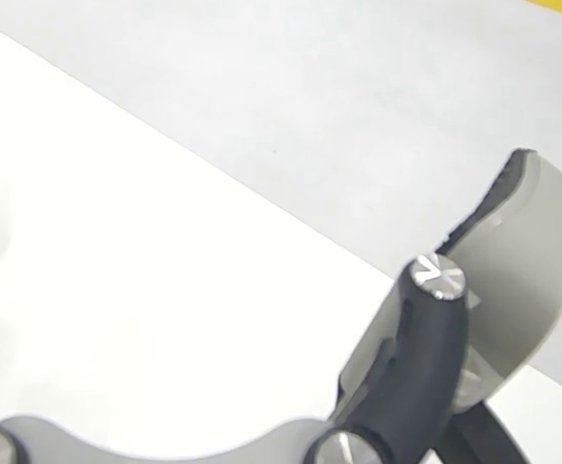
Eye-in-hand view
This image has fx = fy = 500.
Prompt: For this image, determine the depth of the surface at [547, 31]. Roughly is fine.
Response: 1.48 metres

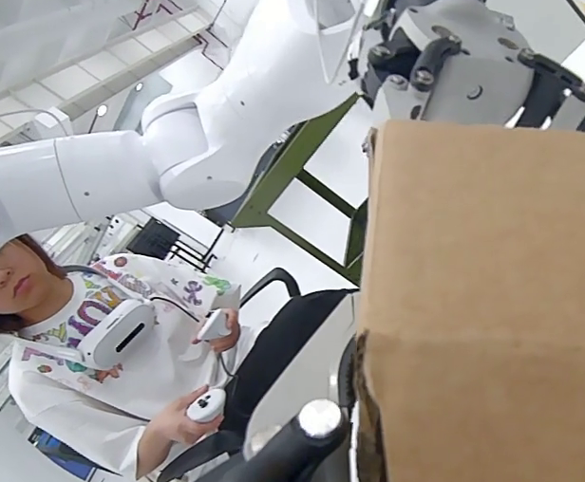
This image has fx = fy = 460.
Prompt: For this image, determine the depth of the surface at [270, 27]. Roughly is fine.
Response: 0.39 metres

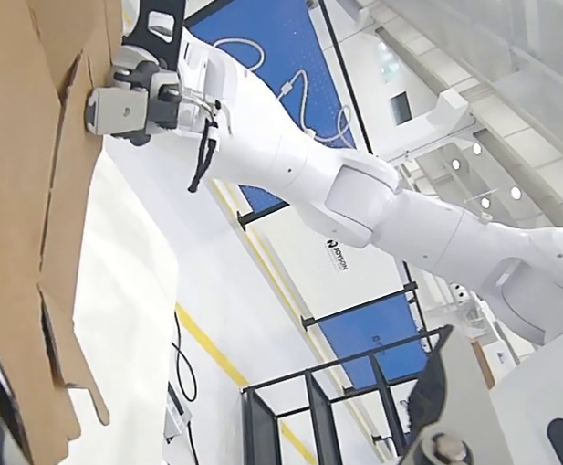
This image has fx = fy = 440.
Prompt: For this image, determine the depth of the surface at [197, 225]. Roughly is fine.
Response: 2.75 metres

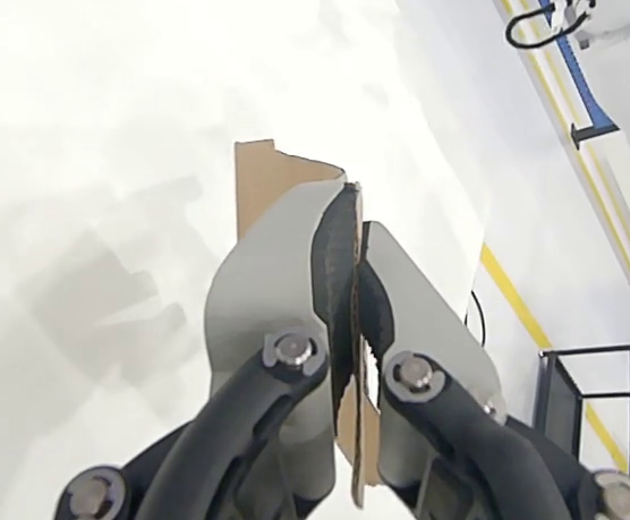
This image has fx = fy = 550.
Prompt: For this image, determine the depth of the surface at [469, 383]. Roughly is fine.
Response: 0.09 metres

